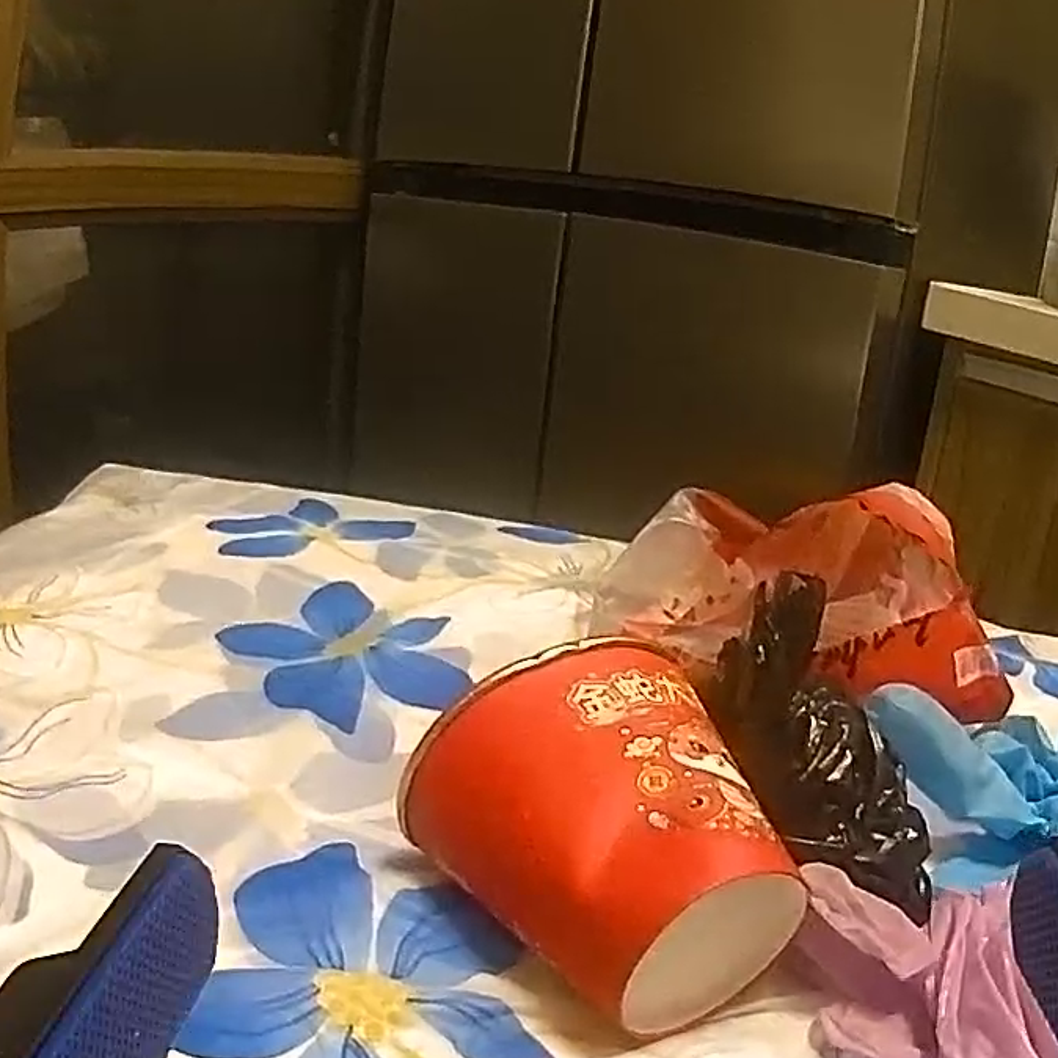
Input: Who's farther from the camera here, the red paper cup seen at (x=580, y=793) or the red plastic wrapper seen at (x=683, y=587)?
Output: The red plastic wrapper is further.
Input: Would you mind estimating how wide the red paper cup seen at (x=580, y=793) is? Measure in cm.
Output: Looks like 6.7 centimetres.
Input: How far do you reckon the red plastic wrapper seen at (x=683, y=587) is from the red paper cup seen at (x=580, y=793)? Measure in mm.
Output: Around 112 millimetres.
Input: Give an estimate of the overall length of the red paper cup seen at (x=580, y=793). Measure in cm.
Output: It measures roughly 9.6 centimetres.
